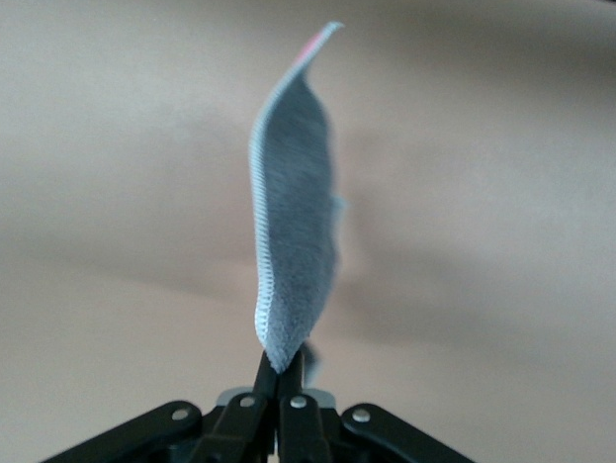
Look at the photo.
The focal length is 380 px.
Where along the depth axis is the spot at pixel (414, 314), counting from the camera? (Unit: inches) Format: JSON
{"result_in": 19.2}
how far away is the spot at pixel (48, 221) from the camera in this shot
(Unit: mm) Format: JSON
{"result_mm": 487}
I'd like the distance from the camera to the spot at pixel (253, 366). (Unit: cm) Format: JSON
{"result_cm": 50.8}
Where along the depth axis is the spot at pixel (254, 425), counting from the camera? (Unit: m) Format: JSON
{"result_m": 0.105}
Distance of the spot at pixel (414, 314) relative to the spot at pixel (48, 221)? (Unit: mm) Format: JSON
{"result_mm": 483}
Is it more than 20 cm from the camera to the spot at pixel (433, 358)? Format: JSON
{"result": true}
